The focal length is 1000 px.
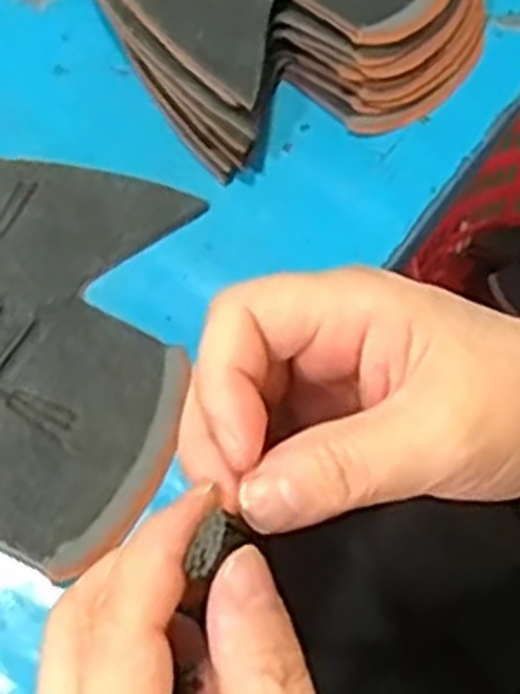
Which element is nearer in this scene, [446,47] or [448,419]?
[448,419]

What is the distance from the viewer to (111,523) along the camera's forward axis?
33.5cm

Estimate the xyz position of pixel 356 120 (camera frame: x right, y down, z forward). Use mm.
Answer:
(40, -94, 413)

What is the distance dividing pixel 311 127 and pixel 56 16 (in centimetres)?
12.7

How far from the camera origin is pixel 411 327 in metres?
0.269

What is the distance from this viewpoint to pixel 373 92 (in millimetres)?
411

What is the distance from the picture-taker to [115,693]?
231mm

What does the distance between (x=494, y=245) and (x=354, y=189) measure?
906 mm

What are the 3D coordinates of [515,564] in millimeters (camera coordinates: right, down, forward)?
(112, 94, 466)

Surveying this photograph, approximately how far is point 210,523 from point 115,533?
8.8 cm

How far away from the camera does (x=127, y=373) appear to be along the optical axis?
35.9cm

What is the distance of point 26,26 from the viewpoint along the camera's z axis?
42.8cm

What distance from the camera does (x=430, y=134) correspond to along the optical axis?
421 millimetres

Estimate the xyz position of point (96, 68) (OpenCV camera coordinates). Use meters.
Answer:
(-0.071, -0.120, 0.420)

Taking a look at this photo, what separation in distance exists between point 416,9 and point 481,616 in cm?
25.8

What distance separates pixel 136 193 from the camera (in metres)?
0.389

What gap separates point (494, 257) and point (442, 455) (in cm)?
103.3

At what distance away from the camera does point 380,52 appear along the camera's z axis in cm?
40.3

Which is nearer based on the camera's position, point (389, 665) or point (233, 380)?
point (233, 380)

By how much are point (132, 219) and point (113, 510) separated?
11.4 centimetres
